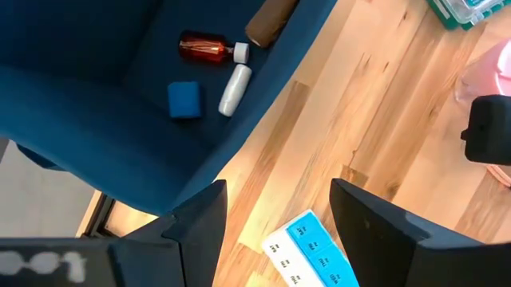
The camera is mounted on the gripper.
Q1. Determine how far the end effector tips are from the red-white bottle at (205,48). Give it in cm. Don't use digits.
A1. thirty-four centimetres

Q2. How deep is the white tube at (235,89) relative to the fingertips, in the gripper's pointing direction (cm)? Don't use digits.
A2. thirty centimetres

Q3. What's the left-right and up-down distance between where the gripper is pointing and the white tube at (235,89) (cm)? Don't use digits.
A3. left: five centimetres, up: zero centimetres

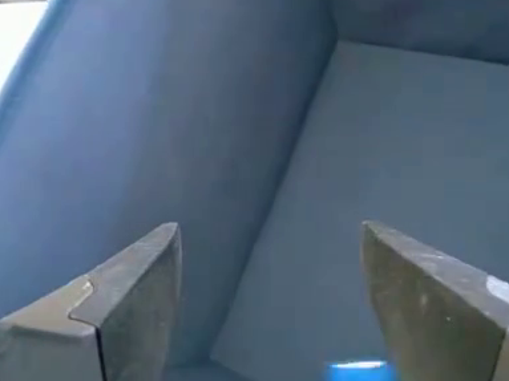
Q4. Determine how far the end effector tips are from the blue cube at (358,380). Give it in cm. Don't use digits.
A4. twenty-four centimetres

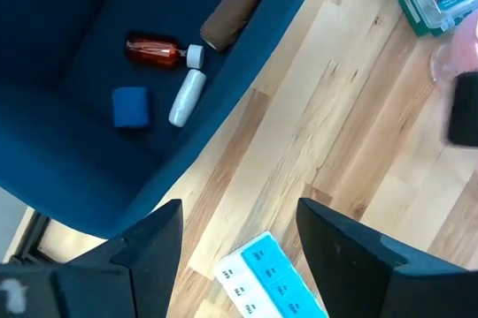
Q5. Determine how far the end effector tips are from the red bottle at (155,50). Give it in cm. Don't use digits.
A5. thirty-four centimetres

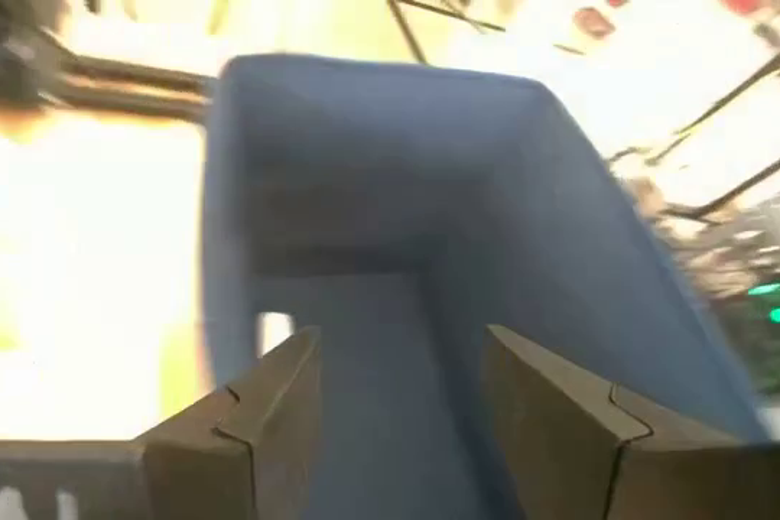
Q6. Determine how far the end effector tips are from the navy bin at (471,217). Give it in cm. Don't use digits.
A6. thirty-nine centimetres

